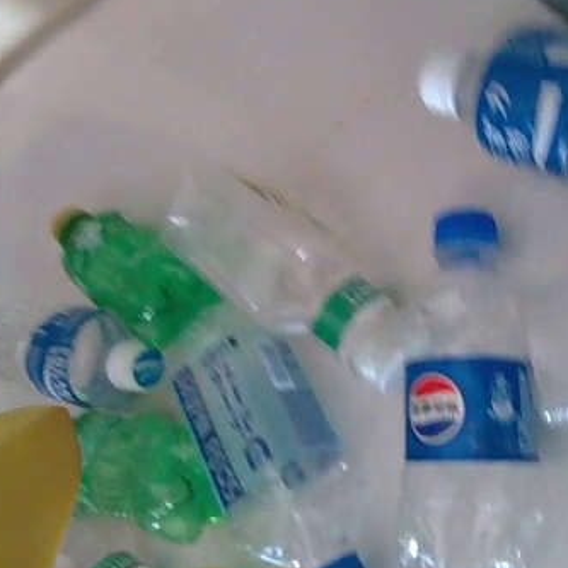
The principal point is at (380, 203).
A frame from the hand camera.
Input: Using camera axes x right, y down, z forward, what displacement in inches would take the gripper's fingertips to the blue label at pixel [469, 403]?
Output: 1.3, 1.8, 6.8
